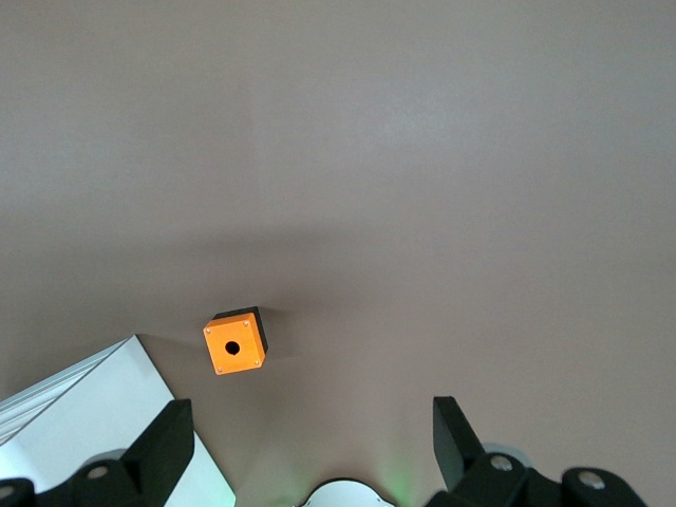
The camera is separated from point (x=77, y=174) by 61.9cm.
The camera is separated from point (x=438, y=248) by 63.8cm.
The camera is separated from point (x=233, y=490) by 73.5cm.
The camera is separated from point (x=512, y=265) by 64.2cm.
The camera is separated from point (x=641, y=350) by 66.9cm.
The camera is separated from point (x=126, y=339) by 65.6cm.
